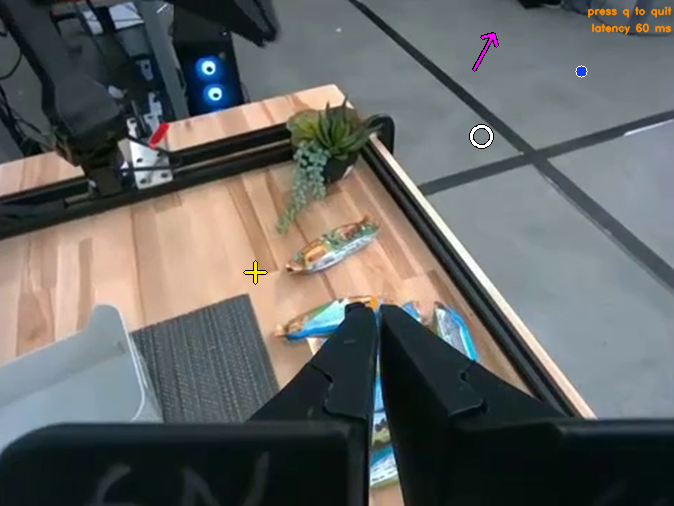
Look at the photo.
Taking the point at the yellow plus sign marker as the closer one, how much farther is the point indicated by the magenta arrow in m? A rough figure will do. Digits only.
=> 2.2
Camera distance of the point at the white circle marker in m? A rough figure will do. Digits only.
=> 2.1
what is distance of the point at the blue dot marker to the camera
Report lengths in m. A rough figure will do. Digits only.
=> 2.5
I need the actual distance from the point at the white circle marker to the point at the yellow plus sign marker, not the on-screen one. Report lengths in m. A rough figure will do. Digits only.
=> 1.8
